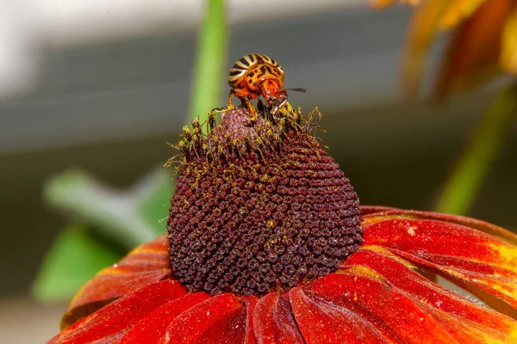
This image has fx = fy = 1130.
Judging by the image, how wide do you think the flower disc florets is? The flower disc florets: about 2.1 cm.
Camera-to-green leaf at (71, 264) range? Looks like 21.1 cm.
